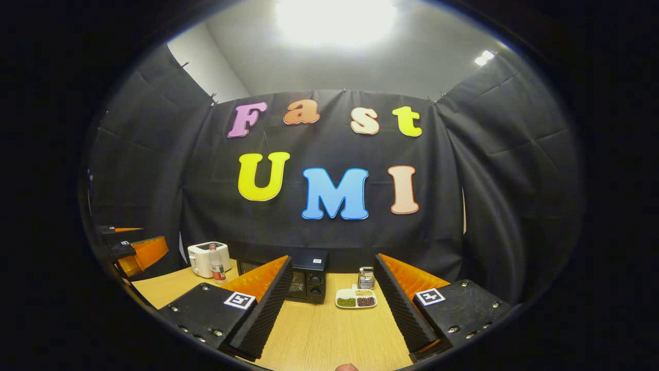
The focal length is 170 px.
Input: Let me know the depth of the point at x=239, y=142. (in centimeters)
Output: Roughly 96.0 cm from the viewpoint.
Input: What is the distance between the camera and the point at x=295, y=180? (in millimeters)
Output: 887 mm, roughly.
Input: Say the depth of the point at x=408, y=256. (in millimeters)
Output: Somewhere near 775 mm.
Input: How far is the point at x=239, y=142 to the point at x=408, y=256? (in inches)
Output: approx 52.0 in
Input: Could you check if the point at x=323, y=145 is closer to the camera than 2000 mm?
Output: Yes.
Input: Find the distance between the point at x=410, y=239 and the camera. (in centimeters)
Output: 79.1 cm from the camera.
